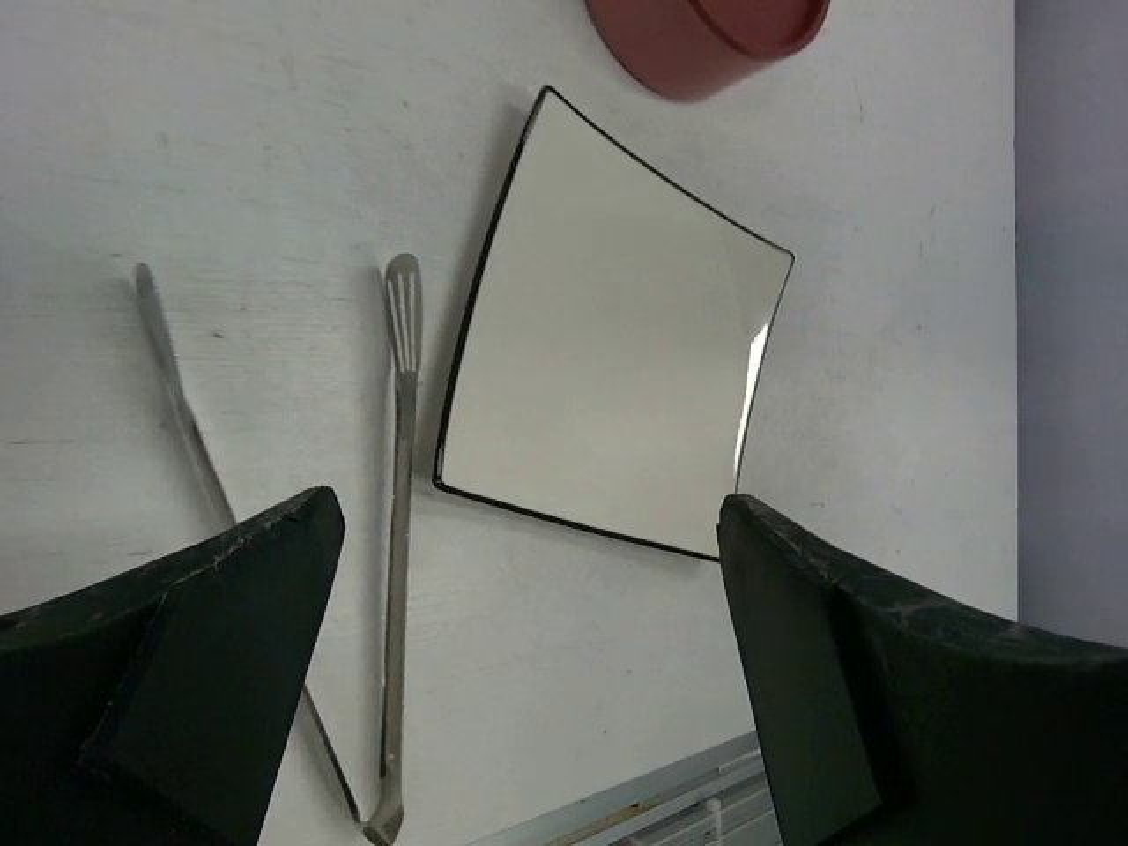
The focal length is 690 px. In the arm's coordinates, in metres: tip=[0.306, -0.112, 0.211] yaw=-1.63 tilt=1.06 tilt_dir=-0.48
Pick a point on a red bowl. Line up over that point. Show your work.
Red bowl: at (688, 48)
Spot straight below the gripper: (285, 479)
Error right in the picture ≈ 0.198 m
Error up in the picture ≈ 0.240 m
Picture right, in the arm's axes = (cos(yaw), sin(yaw)) = (cos(-1.63), sin(-1.63)) = (-0.059, -0.998)
Picture up, in the arm's axes = (-sin(yaw), cos(yaw)) = (0.998, -0.059)
Move = error right × picture right + error up × picture up = 0.198 × (-0.059, -0.998) + 0.240 × (0.998, -0.059) = (0.228, -0.212) m
Goal = tip + move = (0.306, -0.112) + (0.228, -0.212) = (0.534, -0.324) m
Distance to move = √(0.228² + (-0.212)²) = 0.311 m
Already lined up (within 0.02 m)? 0.311 ≥ 0.02, so no
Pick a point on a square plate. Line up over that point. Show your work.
Square plate: at (612, 335)
Spot straight below the gripper: (285, 479)
Error right in the picture ≈ 0.176 m
Error up in the picture ≈ 0.081 m
Picture right, in the arm's axes = (cos(yaw), sin(yaw)) = (cos(-1.63), sin(-1.63)) = (-0.059, -0.998)
Picture up, in the arm's axes = (-sin(yaw), cos(yaw)) = (0.998, -0.059)
Move = error right × picture right + error up × picture up = 0.176 × (-0.059, -0.998) + 0.081 × (0.998, -0.059) = (0.070, -0.180) m
Goal = tip + move = (0.306, -0.112) + (0.070, -0.180) = (0.376, -0.292) m
Distance to move = √(0.070² + (-0.180)²) = 0.193 m
Already lined up (within 0.02 m)? 0.193 ≥ 0.02, so no
